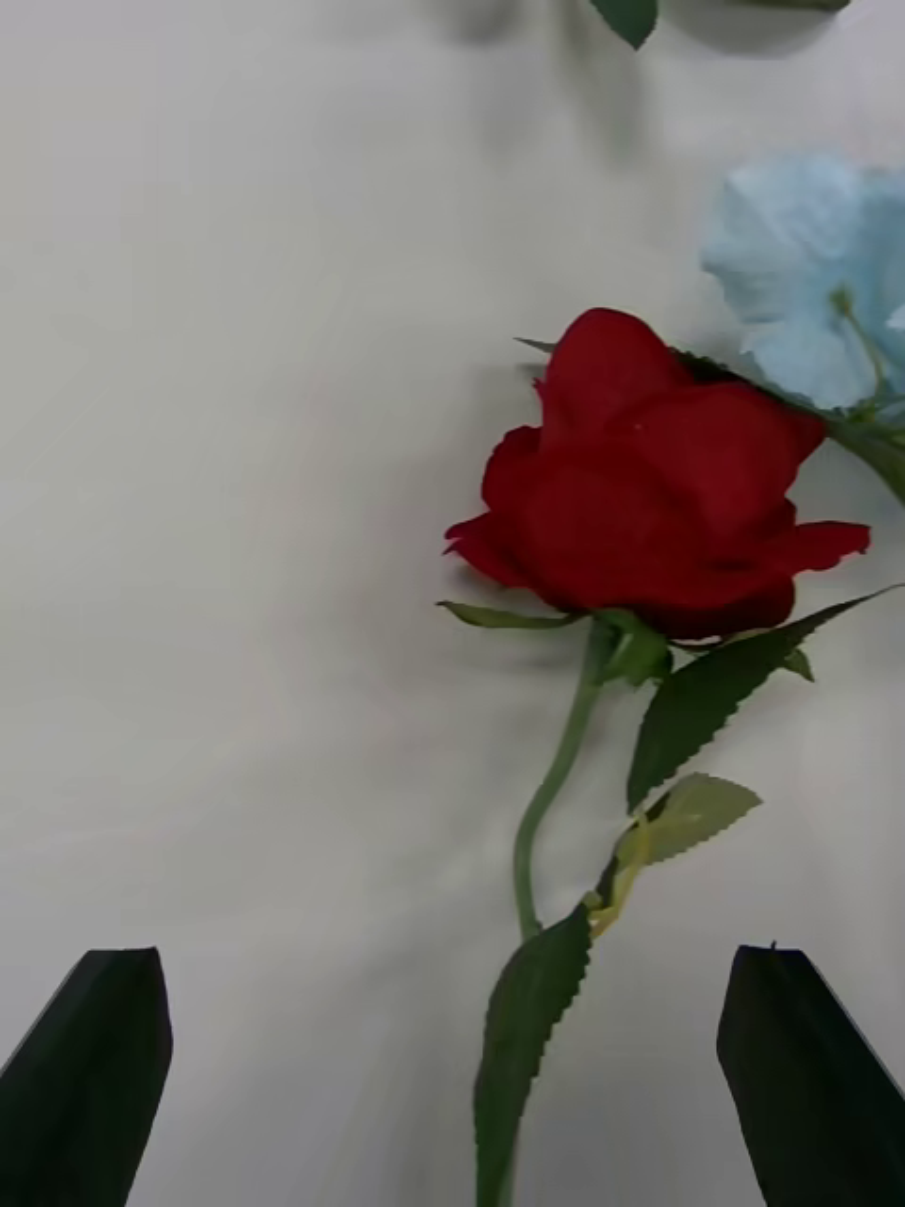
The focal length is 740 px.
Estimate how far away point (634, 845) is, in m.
0.18
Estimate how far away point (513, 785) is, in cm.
20.2
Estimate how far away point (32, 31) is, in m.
0.20
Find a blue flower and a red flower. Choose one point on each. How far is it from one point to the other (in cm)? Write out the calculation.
Blue flower: pixel (811, 266), depth ≈ 16.6 cm
Red flower: pixel (641, 489), depth ≈ 15.3 cm
Difference across the image ≈ 6.8 cm
Depth difference = 16.6 - 15.3 = 1.3 cm
Distance = √(difference across the image² + depth difference²) = √(6.8² + 1.3²) = 6.9 cm
